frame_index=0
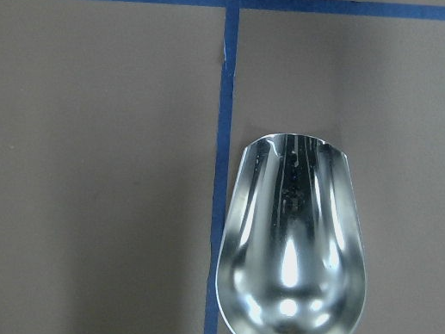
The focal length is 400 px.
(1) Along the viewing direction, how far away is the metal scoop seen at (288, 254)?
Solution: 27.5cm
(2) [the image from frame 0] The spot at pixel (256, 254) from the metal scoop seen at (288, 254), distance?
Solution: 2.2cm
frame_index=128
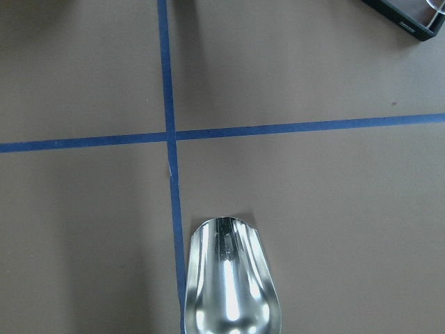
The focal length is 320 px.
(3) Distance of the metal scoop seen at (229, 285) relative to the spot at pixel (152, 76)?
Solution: 24.1cm
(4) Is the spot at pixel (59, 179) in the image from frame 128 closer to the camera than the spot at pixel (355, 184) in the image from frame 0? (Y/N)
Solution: N
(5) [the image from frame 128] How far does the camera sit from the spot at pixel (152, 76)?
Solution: 35.4cm
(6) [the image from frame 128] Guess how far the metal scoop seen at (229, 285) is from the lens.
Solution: 33.8cm
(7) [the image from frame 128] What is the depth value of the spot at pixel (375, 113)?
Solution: 37.1cm
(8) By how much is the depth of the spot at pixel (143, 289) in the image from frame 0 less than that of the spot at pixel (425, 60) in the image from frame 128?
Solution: 7.0cm
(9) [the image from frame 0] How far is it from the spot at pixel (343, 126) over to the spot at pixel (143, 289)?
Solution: 19.3cm
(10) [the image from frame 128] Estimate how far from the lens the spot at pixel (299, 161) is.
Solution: 36.5cm
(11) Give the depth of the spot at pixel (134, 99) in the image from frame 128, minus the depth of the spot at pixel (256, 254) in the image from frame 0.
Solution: 7.5cm
